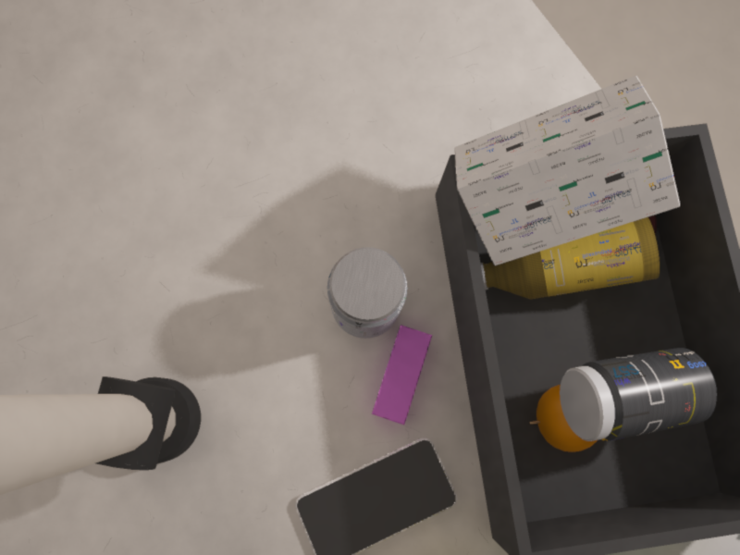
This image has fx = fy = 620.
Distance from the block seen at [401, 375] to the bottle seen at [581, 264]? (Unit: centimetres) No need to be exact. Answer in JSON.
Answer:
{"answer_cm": 22}
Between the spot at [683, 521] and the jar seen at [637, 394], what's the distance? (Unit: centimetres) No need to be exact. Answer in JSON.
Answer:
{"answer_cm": 13}
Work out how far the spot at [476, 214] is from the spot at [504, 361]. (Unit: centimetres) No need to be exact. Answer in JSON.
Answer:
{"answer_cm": 20}
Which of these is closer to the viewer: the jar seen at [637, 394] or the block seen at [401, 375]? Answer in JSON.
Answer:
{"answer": "jar"}
